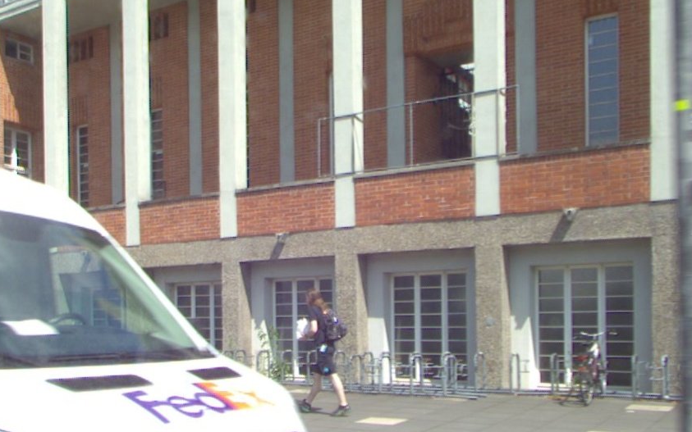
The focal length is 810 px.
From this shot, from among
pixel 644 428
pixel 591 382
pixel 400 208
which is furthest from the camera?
pixel 400 208

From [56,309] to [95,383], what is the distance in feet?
6.71

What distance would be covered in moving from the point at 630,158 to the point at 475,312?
376 cm

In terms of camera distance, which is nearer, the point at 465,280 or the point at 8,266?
the point at 8,266

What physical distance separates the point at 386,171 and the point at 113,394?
16.8 meters

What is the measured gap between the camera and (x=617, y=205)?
1448 cm

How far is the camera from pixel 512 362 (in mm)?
13919

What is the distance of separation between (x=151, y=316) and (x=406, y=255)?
1282 cm

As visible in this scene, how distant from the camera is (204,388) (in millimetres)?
3141

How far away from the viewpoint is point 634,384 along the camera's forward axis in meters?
13.1

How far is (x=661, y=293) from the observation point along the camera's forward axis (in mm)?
14059

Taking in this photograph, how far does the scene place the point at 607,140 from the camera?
1758 centimetres

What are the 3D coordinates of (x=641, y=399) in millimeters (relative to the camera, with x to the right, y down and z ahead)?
(4561, 2787, 13047)

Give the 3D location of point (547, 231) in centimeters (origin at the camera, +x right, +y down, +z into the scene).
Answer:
(350, 32, 1499)

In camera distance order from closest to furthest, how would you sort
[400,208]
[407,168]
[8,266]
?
[8,266] < [400,208] < [407,168]

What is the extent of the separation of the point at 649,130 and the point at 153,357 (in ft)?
49.8

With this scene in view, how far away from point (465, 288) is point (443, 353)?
1.32 m

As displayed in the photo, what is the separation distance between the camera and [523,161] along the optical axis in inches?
603

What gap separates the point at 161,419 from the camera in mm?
2640

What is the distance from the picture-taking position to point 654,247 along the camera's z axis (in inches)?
560

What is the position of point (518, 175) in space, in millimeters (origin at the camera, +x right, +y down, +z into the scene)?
(3045, -650, 15300)

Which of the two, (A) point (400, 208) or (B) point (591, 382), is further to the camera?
(A) point (400, 208)

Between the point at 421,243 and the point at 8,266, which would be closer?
the point at 8,266
